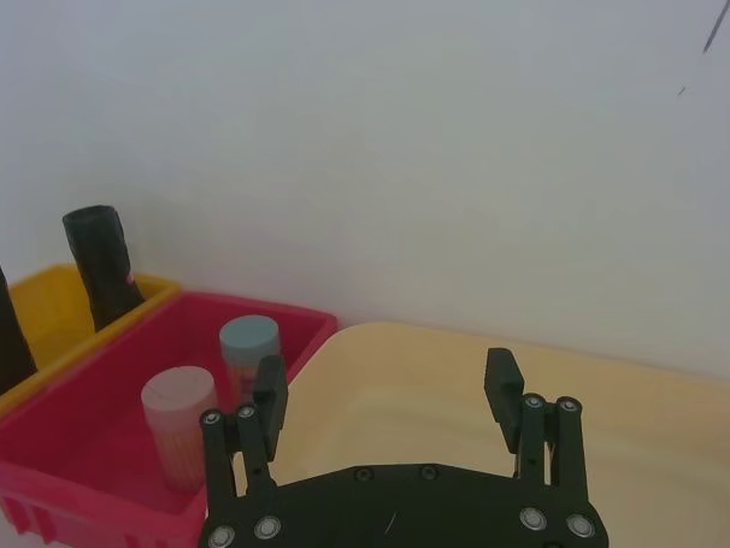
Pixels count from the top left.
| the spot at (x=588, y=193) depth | 34 centimeters. |
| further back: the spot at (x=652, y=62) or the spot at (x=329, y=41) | The spot at (x=329, y=41). |
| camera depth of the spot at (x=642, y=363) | 37 centimeters. |
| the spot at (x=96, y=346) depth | 40 centimeters. |
